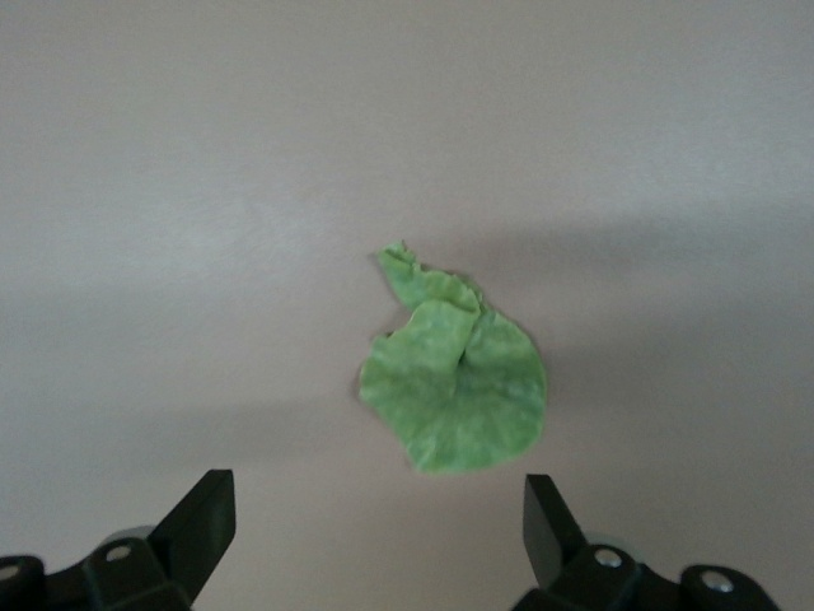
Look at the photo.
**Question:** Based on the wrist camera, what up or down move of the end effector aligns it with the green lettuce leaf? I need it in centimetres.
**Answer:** up: 0.8 cm

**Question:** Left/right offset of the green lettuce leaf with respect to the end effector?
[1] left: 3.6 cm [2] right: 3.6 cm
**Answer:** 2

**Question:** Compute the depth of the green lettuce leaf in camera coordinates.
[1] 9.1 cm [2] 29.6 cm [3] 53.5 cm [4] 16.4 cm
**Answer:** 2

